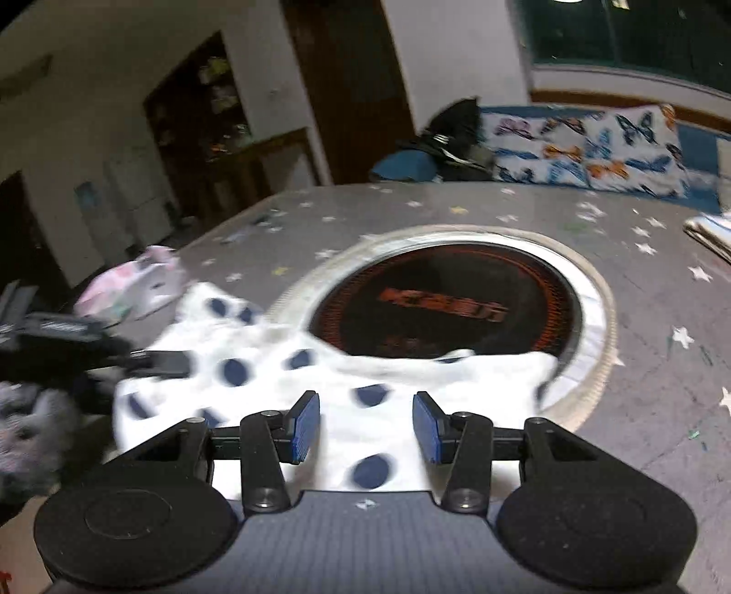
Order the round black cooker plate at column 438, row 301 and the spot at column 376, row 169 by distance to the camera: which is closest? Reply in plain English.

I'd say the round black cooker plate at column 438, row 301.

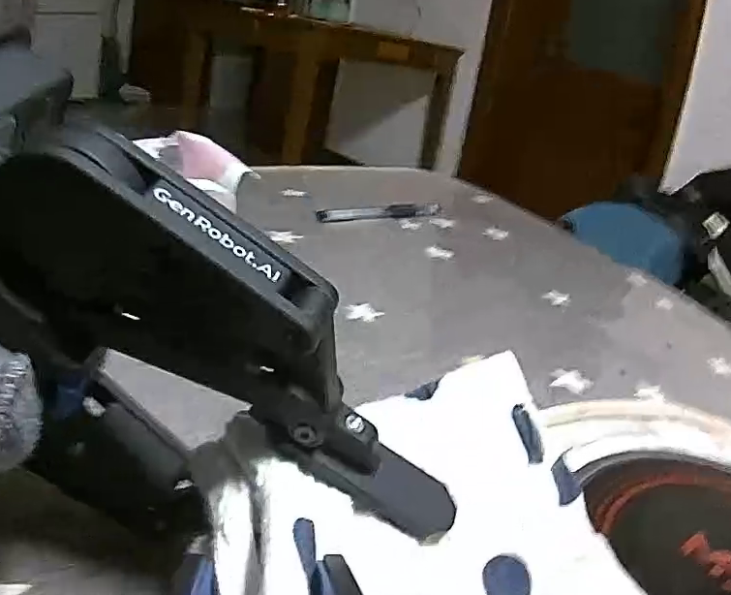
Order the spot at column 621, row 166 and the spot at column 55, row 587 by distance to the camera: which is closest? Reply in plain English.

I'd say the spot at column 55, row 587.

